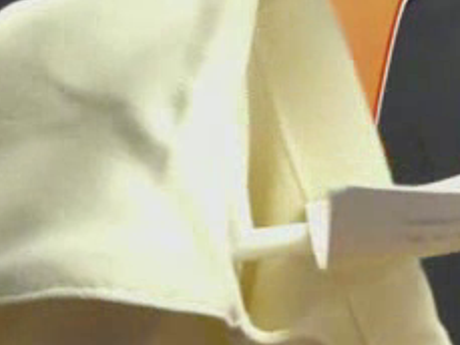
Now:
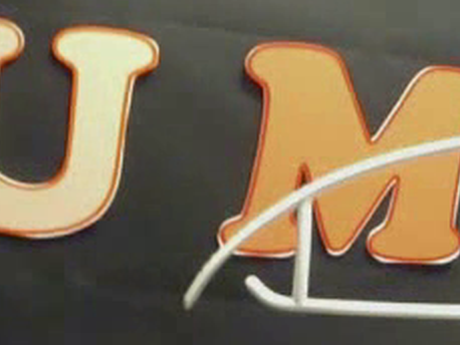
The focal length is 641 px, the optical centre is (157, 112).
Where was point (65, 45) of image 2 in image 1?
out of view
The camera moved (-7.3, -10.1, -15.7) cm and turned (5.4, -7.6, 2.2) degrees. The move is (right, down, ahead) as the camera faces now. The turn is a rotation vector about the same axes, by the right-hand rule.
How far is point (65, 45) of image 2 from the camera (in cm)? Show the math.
Same point in image 1: out of view, so can't triangulate
Estimated depth: about 81.8 cm
